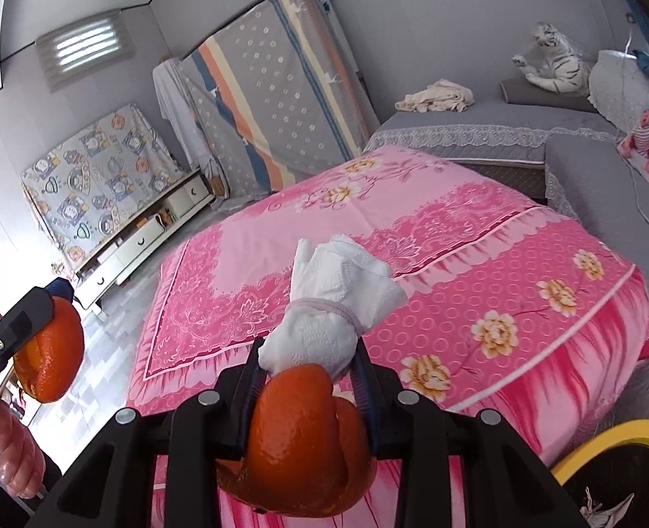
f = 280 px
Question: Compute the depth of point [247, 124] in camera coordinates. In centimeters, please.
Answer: Maybe 220.8 cm.

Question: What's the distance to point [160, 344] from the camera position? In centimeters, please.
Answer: It's 39.9 cm away.

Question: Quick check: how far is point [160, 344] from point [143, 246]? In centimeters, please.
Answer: Looks like 251.7 cm.

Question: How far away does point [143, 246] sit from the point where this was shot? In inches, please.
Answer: About 94.0 in.

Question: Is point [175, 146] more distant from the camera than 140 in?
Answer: No

